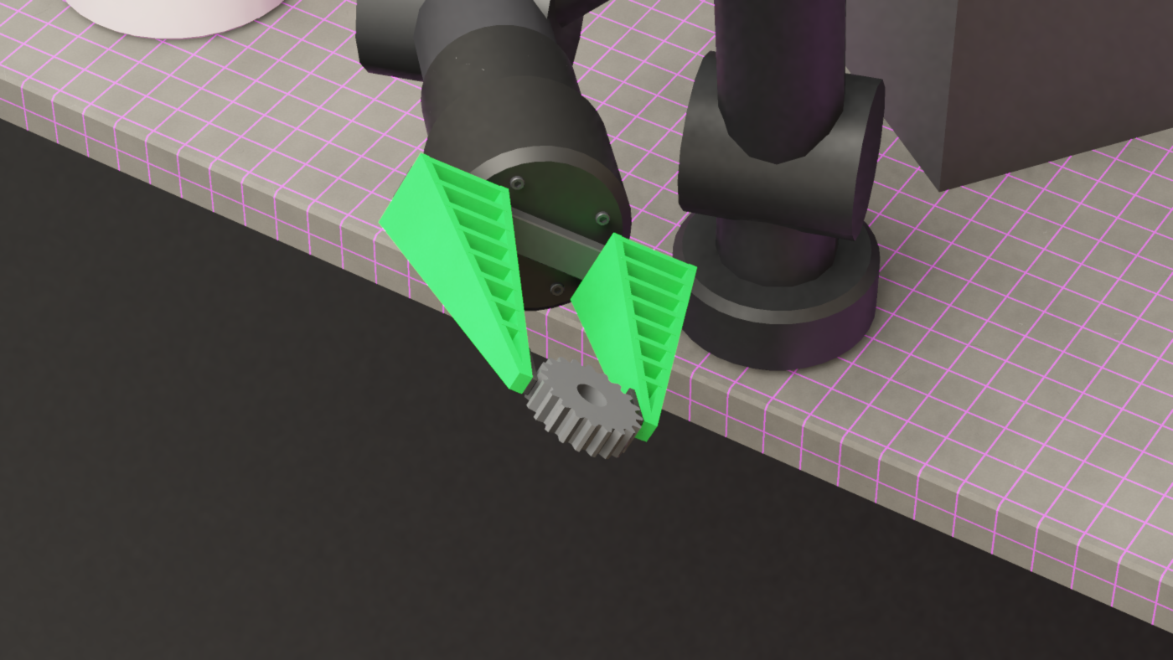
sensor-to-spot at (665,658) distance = 8.0 feet
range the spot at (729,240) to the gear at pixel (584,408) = 1.2 feet
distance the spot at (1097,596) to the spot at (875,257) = 0.6 feet
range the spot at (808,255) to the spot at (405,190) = 1.1 feet
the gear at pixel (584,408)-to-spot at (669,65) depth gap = 1.7 feet
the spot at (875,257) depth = 4.7 feet
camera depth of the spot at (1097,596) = 4.5 feet
